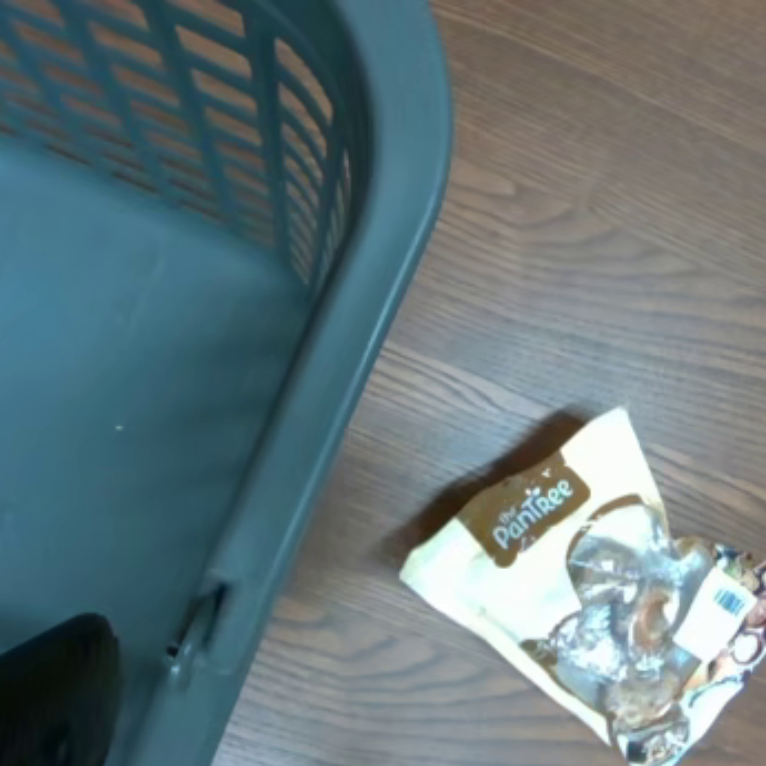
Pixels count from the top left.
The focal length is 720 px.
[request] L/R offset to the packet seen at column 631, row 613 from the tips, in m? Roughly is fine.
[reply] right 0.08
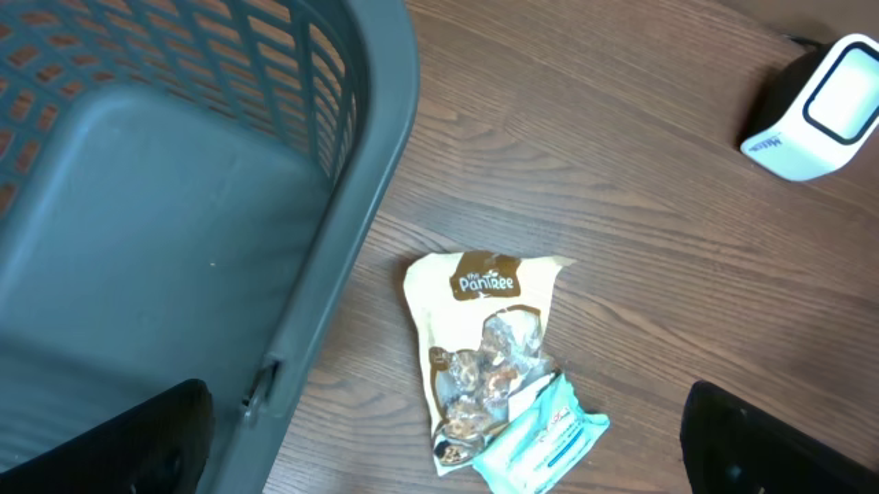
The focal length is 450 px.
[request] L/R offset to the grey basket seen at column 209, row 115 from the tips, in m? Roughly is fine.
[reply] left 0.20
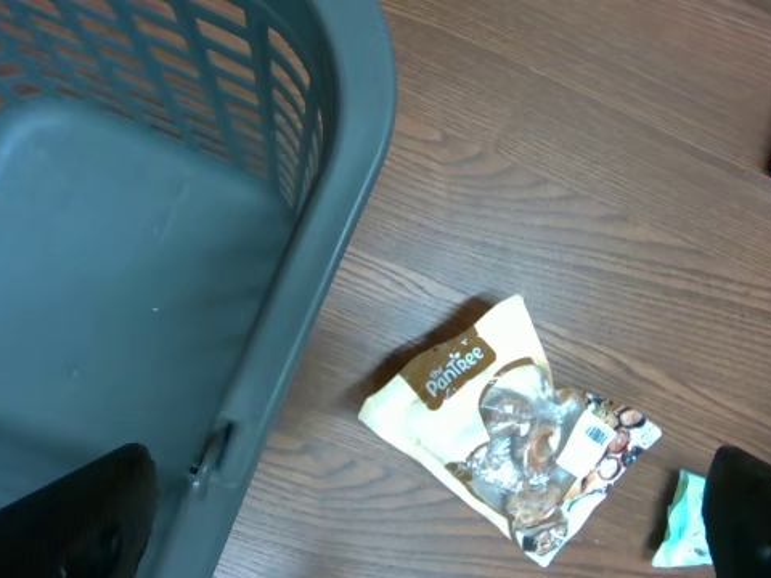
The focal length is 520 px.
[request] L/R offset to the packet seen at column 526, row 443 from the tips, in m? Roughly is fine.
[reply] right 0.08
